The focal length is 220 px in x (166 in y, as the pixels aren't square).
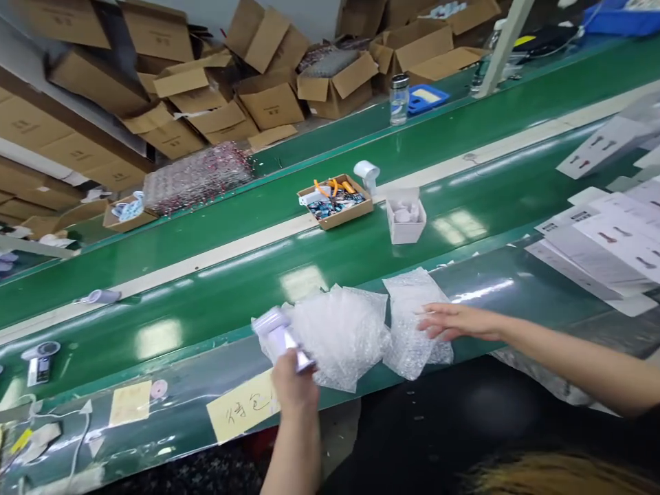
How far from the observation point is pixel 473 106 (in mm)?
970

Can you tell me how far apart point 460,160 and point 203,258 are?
3.322 ft

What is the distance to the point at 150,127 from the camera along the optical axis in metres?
2.180

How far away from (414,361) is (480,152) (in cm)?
87.9

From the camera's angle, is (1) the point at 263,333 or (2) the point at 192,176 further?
(2) the point at 192,176

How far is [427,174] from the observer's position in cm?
74.3

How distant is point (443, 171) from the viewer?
2.408ft

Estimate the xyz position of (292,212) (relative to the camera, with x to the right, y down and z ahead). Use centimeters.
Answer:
(-16.4, -20.5, 95.3)

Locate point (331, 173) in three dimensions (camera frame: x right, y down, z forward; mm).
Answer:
(6, -466, 1024)

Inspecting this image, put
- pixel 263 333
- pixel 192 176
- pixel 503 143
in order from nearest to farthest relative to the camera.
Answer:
1. pixel 263 333
2. pixel 503 143
3. pixel 192 176

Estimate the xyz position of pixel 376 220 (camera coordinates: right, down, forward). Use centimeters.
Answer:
(15.8, -12.4, 72.9)

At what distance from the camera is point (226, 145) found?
0.958 metres

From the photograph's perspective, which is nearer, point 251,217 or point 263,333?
point 263,333

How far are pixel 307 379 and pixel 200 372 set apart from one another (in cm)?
43.9

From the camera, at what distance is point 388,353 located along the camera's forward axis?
1.600 ft

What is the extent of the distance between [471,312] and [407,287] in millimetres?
201

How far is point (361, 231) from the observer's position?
0.744 metres

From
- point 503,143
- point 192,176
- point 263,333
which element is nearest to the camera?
point 263,333

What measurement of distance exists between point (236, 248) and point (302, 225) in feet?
0.832

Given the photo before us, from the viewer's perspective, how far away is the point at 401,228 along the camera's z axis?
0.520 meters

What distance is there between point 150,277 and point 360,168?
915 millimetres

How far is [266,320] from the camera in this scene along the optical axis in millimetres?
420
